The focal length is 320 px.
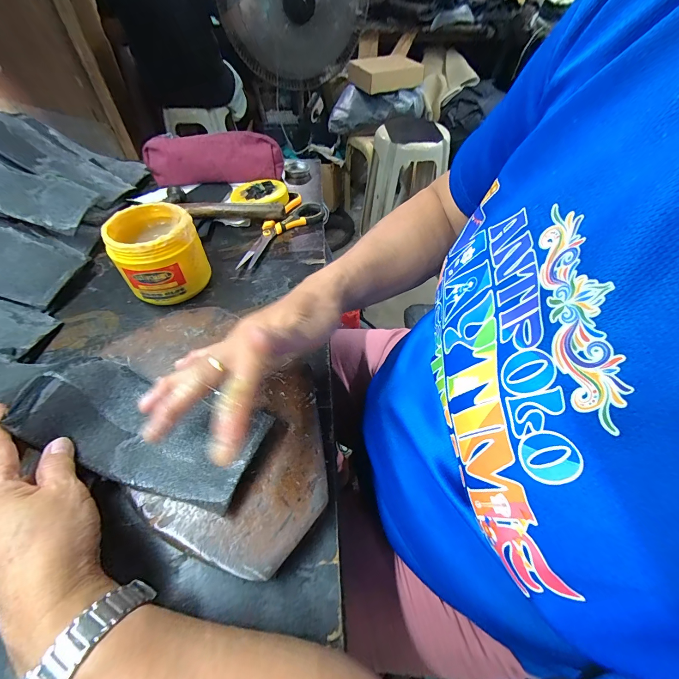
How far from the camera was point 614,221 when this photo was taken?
140mm

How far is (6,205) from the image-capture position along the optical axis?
401 mm

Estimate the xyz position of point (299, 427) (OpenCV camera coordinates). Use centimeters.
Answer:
(-3.5, 7.6, 27.8)

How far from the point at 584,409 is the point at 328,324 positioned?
0.507 ft

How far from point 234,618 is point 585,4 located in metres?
0.417

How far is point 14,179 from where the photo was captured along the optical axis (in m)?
0.423

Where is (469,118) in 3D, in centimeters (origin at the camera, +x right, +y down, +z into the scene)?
(57.1, -97.5, 141.8)

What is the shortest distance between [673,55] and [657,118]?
24 mm

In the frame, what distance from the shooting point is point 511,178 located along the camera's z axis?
0.665 ft

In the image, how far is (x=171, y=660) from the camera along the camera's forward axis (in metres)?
0.159

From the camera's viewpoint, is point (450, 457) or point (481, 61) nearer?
point (450, 457)

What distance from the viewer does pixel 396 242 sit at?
0.312m

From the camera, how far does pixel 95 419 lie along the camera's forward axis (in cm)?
26.4

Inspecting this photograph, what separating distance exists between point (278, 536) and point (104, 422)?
0.171 metres

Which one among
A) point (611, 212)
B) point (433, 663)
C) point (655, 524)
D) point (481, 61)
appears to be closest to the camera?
point (655, 524)

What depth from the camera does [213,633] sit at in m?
0.176

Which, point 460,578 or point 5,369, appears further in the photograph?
point 5,369

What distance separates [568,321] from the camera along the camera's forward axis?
144 millimetres

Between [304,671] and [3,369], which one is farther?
[3,369]

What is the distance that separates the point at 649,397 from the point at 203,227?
1.699ft

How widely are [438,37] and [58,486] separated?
6.378 ft

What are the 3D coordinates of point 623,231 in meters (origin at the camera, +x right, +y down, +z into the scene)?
(0.120, -0.045, 0.136)

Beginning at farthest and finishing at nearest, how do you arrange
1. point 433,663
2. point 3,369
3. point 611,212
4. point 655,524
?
1. point 3,369
2. point 433,663
3. point 611,212
4. point 655,524
